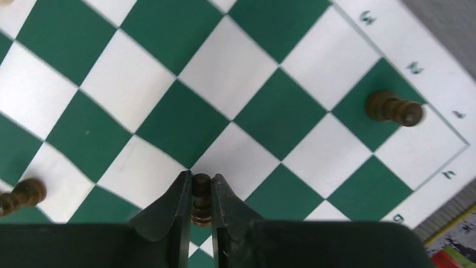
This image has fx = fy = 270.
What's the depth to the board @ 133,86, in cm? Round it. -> It's 14 cm away.
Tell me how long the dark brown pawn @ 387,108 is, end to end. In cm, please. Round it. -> Around 3 cm, longest side.
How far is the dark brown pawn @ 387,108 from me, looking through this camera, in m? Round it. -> I'd estimate 0.13 m.
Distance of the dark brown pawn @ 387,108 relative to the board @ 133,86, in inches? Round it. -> Roughly 5 in.
